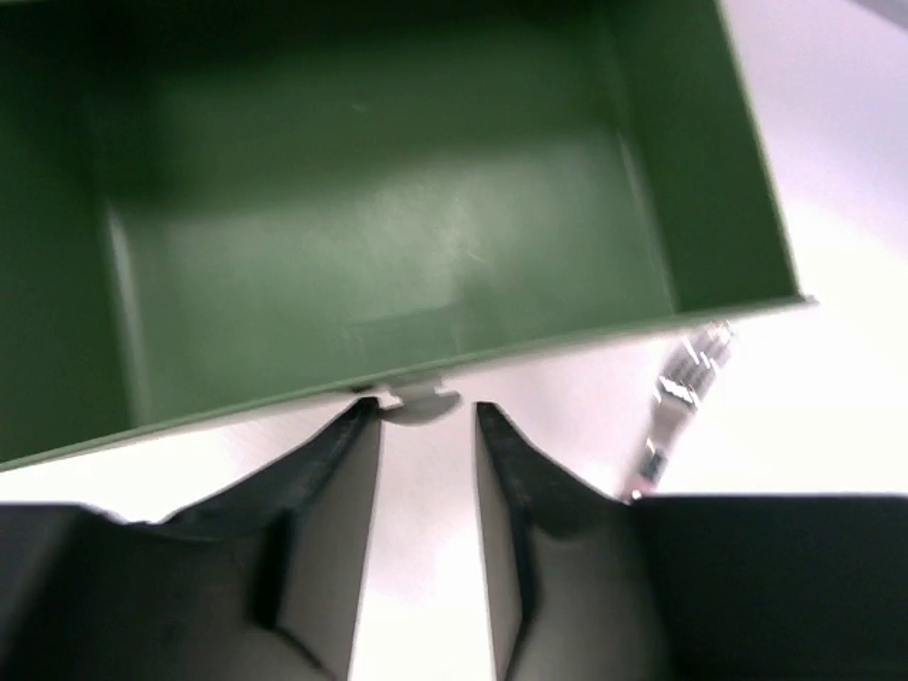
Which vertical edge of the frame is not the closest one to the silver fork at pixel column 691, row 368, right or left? left
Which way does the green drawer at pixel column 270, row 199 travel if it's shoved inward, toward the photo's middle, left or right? right
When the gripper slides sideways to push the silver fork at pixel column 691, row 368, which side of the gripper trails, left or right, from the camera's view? left
